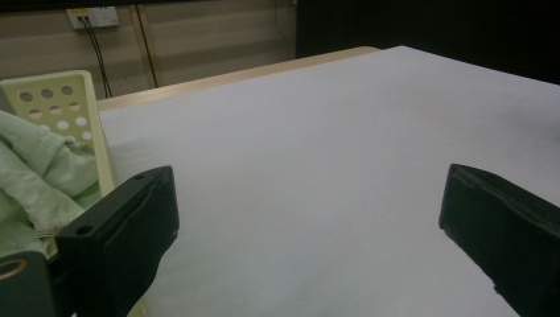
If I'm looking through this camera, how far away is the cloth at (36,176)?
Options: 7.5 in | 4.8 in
7.5 in
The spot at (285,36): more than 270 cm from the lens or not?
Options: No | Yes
No
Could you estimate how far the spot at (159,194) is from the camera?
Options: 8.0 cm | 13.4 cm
8.0 cm
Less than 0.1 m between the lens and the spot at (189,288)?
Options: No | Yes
No
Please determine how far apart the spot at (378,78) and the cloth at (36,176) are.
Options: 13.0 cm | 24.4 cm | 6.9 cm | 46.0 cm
46.0 cm
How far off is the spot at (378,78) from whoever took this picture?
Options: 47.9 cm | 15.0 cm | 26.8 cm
47.9 cm
